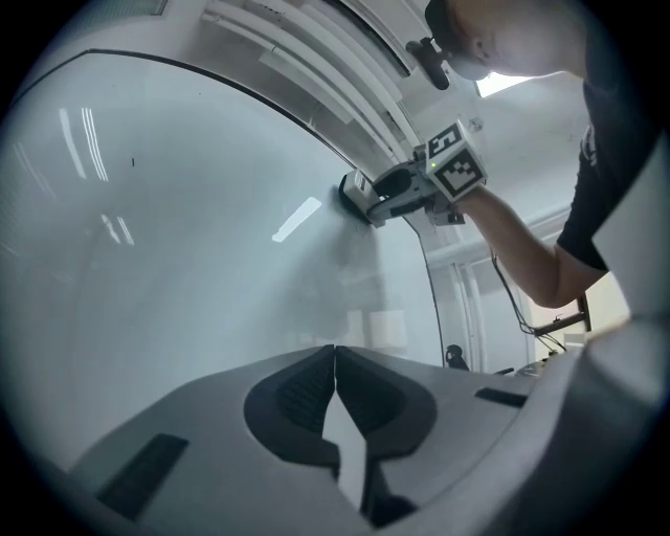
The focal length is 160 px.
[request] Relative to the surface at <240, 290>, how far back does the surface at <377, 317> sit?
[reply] Roughly 12.7 cm farther from the camera.
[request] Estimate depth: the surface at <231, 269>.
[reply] Depth: 12.2 cm.
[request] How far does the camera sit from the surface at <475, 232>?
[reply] It's 156.0 cm away.
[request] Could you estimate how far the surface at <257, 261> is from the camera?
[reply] 14.0 cm.
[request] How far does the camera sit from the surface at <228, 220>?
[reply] Approximately 13.0 cm.
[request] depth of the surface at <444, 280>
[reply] About 184.8 cm from the camera.
